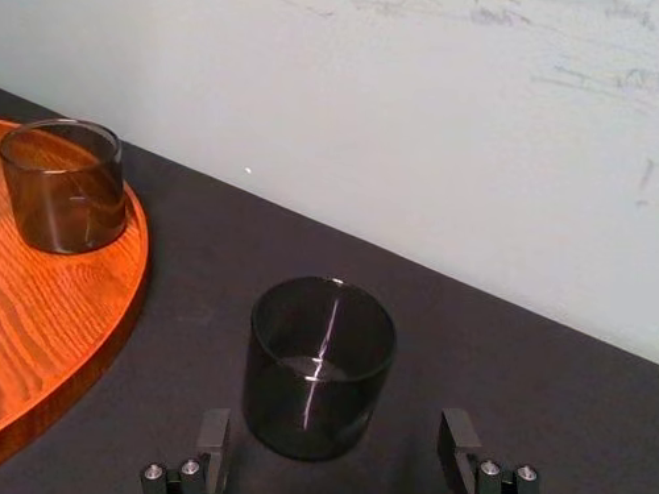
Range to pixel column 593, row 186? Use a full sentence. The distance between the lens and pixel column 593, row 186 is 31.1 centimeters.
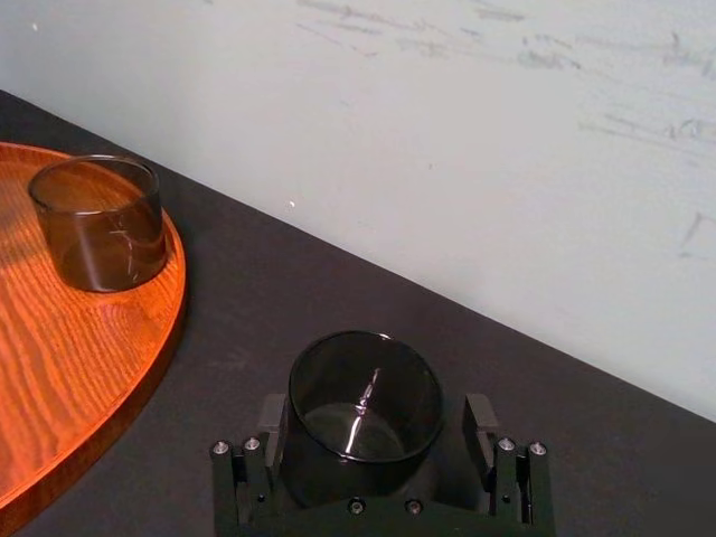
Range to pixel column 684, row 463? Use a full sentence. The distance between the lens and pixel column 684, row 463 is 25.7 centimeters.
